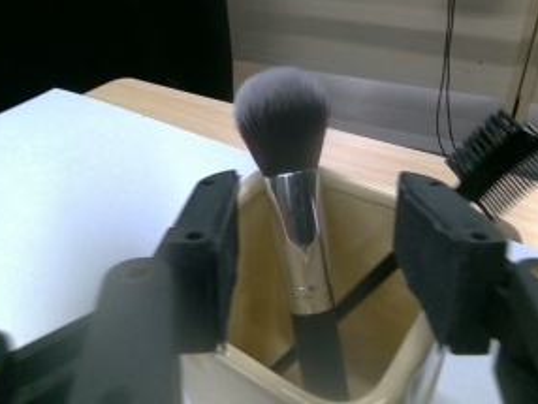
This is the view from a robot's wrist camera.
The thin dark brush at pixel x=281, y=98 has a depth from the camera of 14.0 centimeters.
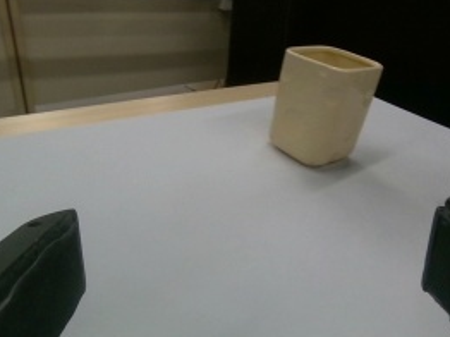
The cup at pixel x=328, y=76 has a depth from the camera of 35.0 centimeters.
